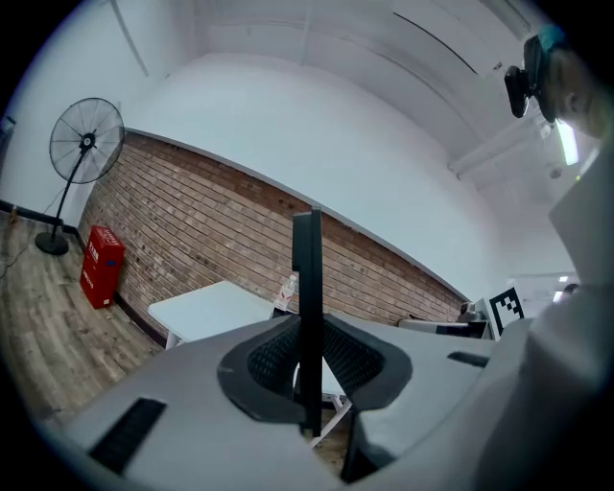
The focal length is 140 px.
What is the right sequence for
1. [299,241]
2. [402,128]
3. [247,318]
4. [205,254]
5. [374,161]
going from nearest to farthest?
[299,241] → [247,318] → [205,254] → [374,161] → [402,128]

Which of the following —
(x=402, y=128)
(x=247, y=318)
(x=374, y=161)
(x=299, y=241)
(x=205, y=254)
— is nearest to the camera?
(x=299, y=241)

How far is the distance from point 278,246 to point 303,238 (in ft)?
2.749

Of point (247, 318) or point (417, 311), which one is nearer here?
point (247, 318)

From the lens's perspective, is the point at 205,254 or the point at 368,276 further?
the point at 368,276

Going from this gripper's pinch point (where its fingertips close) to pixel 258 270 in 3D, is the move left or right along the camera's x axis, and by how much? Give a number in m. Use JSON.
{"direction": "left", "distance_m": 0.322}

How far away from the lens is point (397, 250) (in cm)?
96.5

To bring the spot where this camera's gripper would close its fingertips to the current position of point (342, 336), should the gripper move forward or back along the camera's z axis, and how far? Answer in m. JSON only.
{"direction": "back", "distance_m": 0.030}

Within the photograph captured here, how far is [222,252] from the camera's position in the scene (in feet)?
2.806

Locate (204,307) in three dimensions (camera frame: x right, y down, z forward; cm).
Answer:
(-37.5, 22.9, 43.7)

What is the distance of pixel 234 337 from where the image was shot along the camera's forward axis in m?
0.065

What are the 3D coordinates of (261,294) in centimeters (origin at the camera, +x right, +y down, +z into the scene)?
(-29.6, 32.1, 86.7)

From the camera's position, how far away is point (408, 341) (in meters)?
0.057

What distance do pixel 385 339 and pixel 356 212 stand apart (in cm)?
90.7

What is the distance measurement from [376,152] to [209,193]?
1.285 metres

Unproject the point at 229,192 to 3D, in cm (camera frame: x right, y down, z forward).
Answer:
(-54.6, -36.4, 90.8)

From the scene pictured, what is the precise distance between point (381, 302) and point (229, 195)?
1369mm

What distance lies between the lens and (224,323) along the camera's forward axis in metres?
0.417

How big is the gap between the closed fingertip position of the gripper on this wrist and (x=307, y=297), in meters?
0.019

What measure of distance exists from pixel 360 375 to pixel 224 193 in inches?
44.20

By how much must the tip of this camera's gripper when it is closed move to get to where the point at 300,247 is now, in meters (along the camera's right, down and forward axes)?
(-0.013, -0.051, -0.003)

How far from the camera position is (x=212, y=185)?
35.02 inches

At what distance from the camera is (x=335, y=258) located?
0.983 metres

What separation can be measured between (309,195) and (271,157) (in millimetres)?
352

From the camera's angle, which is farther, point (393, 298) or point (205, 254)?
point (393, 298)

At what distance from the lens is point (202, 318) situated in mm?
371

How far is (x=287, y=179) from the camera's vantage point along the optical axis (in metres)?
0.836
